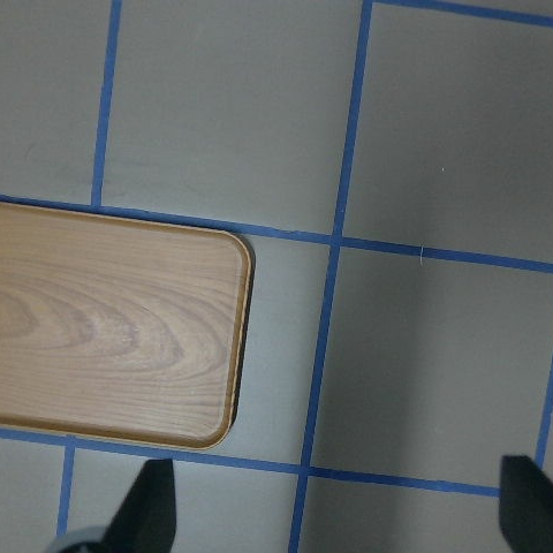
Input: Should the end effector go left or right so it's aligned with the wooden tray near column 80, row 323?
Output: Left
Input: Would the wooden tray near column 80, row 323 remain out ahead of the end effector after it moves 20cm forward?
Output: Yes
